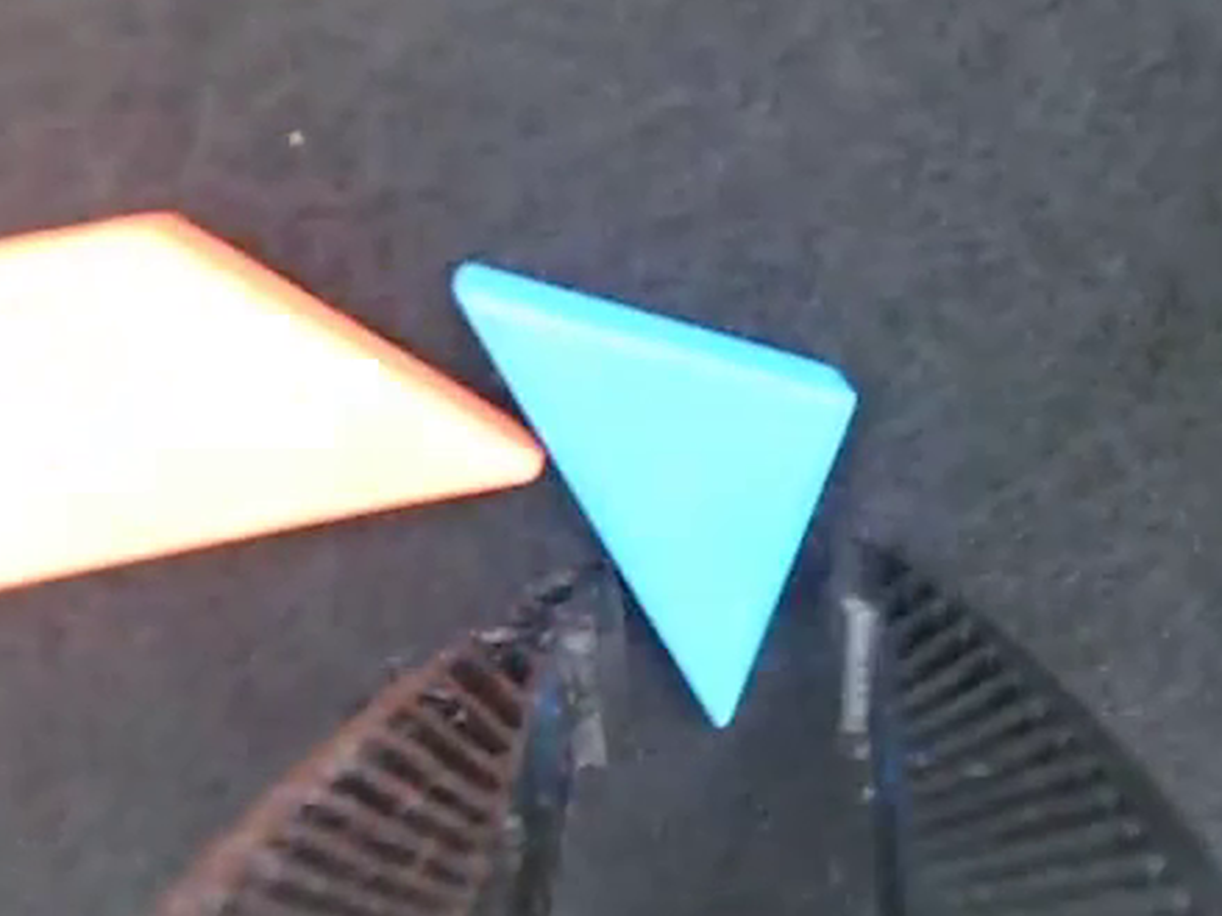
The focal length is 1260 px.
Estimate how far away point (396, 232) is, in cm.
10.2
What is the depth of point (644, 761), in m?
0.127
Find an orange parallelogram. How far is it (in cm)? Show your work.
Pixel: (123, 407)
Edge pixels: (141, 216), (200, 547)
Size in pixels = sqrt((200 - 141)**2 + (547 - 216)**2) = 336 px
Actual size ~ 2.7 cm
Distance from the camera = focal length * actual size / size in pixels = 1260 * 2.7 / 336 = 10.1 cm
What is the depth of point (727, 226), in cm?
10.8
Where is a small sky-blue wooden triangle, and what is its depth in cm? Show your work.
Pixel: (680, 466)
Edge pixels: (579, 503), (814, 360)
Size in pixels = sqrt((814 - 579)**2 + (503 - 360)**2) = 275 px
Actual size ~ 2.3 cm
Distance from the camera = focal length * actual size / size in pixels = 1260 * 2.3 / 275 = 10.5 cm
